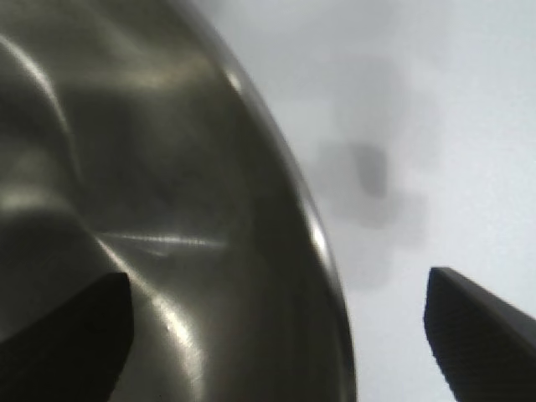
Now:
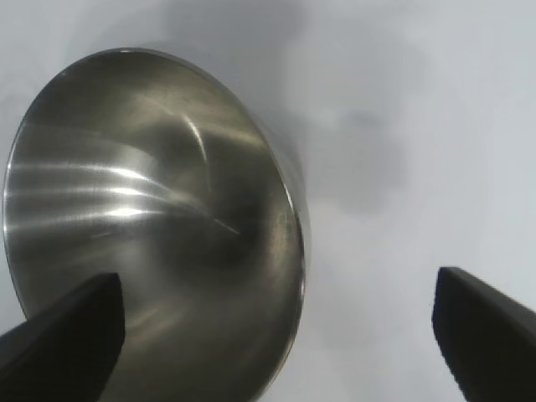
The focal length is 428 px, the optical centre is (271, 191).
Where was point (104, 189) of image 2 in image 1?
out of view
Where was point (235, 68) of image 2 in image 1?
out of view
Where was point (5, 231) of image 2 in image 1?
out of view
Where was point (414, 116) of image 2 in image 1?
out of view
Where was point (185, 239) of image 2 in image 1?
out of view
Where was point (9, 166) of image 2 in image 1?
out of view
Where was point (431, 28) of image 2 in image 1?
out of view
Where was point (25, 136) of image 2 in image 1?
out of view
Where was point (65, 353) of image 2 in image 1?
on the gripper
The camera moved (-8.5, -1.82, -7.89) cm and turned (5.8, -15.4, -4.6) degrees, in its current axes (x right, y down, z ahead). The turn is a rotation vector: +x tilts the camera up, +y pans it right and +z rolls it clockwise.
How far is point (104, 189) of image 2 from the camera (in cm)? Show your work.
Same point in image 1: out of view, so can't triangulate
Depth: about 27.9 cm
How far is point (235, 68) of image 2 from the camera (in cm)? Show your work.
Same point in image 1: out of view, so can't triangulate
Depth: about 28.6 cm
